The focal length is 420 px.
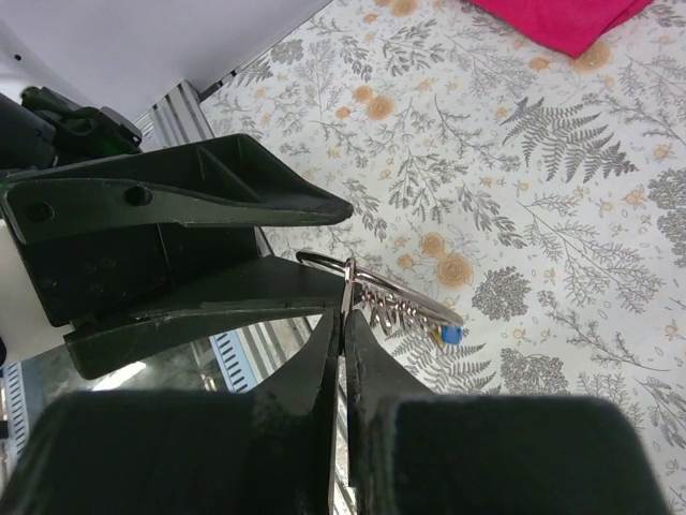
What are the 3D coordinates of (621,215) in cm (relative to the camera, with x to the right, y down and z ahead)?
(29.0, -5.0, 43.9)

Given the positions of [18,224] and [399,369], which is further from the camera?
[18,224]

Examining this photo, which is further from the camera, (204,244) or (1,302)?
(204,244)

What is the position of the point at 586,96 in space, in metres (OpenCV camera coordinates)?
(0.284, -0.197, 0.491)

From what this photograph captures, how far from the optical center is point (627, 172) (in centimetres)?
44.9

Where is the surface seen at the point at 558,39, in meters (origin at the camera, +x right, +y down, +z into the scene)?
(0.263, -0.276, 0.514)

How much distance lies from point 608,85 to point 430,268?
0.982 feet

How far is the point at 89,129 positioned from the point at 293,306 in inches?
8.04

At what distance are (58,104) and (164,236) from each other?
170mm

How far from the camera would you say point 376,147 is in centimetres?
57.1

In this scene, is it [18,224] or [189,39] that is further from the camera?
[189,39]

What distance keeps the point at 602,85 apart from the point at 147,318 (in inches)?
21.56

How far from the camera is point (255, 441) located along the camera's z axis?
31mm

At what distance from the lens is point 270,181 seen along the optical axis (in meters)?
0.19

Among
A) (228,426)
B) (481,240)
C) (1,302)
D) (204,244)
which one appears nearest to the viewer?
(228,426)

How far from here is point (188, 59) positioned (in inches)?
28.92

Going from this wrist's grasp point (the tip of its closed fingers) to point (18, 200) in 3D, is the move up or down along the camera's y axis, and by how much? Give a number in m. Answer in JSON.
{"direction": "up", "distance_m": 0.040}

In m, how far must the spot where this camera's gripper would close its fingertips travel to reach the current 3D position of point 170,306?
0.08

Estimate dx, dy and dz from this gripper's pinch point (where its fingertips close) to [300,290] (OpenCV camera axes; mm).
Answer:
(-20, -6, 35)

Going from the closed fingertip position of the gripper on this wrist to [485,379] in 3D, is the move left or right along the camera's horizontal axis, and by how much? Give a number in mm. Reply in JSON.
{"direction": "right", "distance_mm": 145}

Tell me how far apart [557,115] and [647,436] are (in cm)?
35.4

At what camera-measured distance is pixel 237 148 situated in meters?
0.20

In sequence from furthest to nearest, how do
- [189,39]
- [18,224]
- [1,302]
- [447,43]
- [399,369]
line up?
[189,39] > [447,43] > [1,302] > [18,224] > [399,369]

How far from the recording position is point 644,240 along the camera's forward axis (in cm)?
42.4

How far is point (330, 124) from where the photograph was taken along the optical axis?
610 mm

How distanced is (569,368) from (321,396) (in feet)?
1.36

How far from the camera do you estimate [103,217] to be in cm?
15.5
